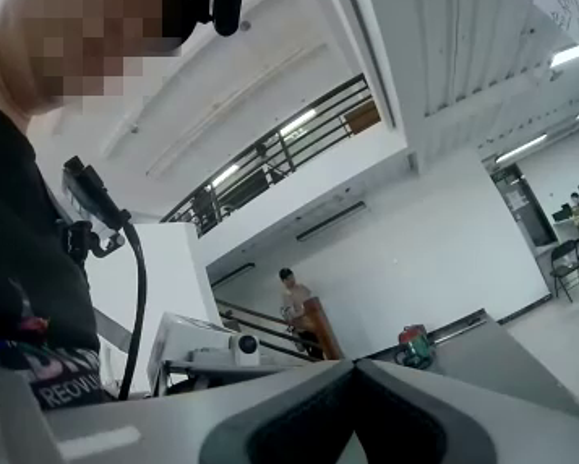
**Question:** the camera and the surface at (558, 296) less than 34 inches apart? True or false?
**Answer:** false

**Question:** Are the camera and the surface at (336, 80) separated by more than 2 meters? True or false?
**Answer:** true

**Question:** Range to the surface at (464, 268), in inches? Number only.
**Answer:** 114.1

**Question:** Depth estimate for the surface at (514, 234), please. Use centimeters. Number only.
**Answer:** 258.5

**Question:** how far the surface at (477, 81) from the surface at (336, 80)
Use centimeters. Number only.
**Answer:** 351.2

